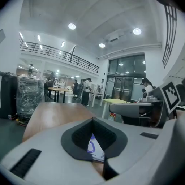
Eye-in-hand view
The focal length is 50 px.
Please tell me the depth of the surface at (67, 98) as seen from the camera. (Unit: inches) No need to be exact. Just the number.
142
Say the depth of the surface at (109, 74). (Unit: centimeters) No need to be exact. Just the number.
524
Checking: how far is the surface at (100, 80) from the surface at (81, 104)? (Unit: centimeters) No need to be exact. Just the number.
516
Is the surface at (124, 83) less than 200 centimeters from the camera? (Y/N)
N.
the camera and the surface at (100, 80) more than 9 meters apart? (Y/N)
N.
